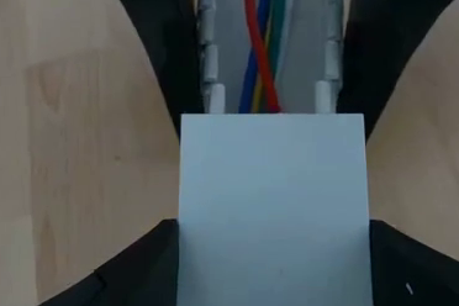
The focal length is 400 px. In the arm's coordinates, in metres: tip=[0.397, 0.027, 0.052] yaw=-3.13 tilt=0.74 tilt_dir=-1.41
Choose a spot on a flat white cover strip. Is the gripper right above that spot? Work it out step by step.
Flat white cover strip: pixel (274, 244)
Spot straight below the gripper: (268, 239)
Gap right in the picture ≈ 0.002 m
Gap up in the picture ≈ -0.003 m
Picture right, in the arm's axes = (cos(yaw), sin(yaw)) = (cos(-3.13), sin(-3.13)) = (-1.000, -0.012)
Picture up, in the arm's axes = (-sin(yaw), cos(yaw)) = (0.012, -1.000)
Move = gap right × picture right + gap up × picture up = 0.002 × (-1.000, -0.012) + (-0.003) × (0.012, -1.000) = (-0.002, 0.003) m
Target = tip + move = (0.397, 0.027) + (-0.002, 0.003) = (0.395, 0.030) m
Distance to move = √((-0.002)² + 0.003²) = 0.004 m
Lined up (within 0.02 m)? 0.004 < 0.02, so yes
